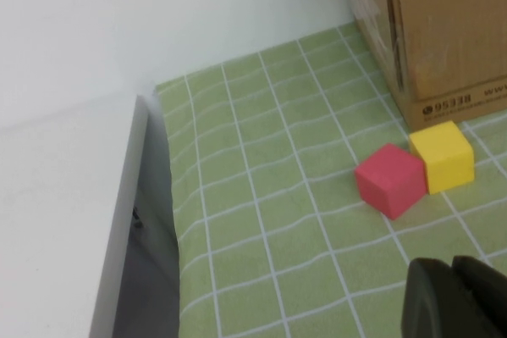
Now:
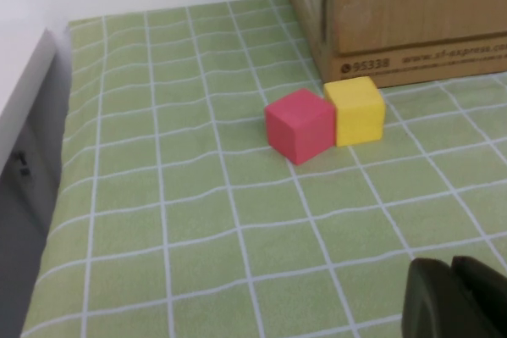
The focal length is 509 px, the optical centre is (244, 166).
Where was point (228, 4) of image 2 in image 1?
[298, 42]
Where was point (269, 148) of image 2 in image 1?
[363, 204]
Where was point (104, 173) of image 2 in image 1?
[216, 247]
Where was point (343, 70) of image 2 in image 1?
[425, 112]
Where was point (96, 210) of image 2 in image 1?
[217, 287]
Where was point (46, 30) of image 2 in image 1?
[138, 97]
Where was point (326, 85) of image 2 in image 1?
[411, 136]
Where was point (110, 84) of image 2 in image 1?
[204, 150]
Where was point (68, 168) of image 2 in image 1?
[184, 242]
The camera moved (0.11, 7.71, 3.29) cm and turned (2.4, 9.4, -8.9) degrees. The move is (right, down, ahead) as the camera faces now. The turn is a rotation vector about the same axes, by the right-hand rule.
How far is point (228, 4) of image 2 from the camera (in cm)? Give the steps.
Same point in image 1: (298, 42)
Lens distortion: small
Corrected for the turn = (298, 42) rotated by (-2.4, -9.4, 8.9) degrees = (231, 68)
Disparity in y = 68 - 4 = 64 px
Pixels from centre = 68 - 166 = -98 px
Depth = (focal length * move down - pixels from centre * move ahead) / disparity = (509 * 7.71 - (-98) * 3.29) / 64 = (3924.39 - (-322.42)) / 64 = 4246.81 / 64 = 66.4 cm
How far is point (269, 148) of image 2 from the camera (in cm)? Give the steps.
Same point in image 1: (363, 204)
Lens distortion: small
Corrected for the turn = (363, 204) rotated by (-2.4, -9.4, 8.9) degrees = (269, 236)
Disparity in y = 236 - 148 = 88 px
Pixels from centre = 236 - 166 = 70 px
Depth = (focal length * move down - pixels from centre * move ahead) / disparity = (509 * 7.71 - 70 * 3.29) / 88 = (3924.39 - 230.3) / 88 = 3694.09 / 88 = 42.0 cm
